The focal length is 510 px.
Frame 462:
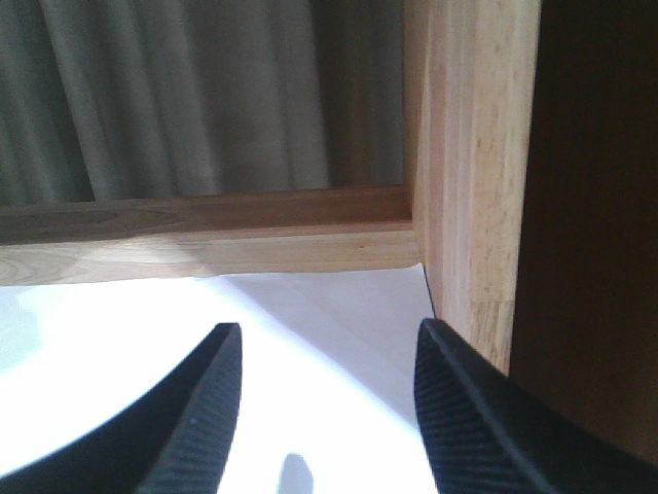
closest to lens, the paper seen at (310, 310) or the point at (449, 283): the point at (449, 283)
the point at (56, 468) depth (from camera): 6.4 cm
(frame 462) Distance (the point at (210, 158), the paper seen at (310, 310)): 33.4 cm
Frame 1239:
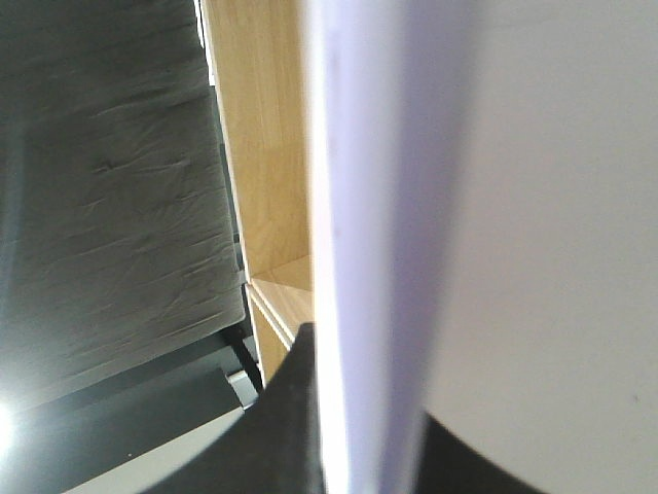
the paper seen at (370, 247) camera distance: 9.5 cm
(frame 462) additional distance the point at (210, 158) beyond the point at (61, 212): 12.4 cm
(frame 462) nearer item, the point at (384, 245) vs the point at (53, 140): the point at (384, 245)
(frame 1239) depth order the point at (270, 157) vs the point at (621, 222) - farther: the point at (270, 157)
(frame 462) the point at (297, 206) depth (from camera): 42.8 cm
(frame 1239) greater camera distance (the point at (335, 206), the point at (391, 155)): the point at (335, 206)
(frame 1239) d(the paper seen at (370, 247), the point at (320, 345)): 2.3 cm
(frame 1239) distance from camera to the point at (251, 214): 68.3 cm
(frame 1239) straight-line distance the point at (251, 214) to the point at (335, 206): 49.5 cm
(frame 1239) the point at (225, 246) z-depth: 125.7 cm
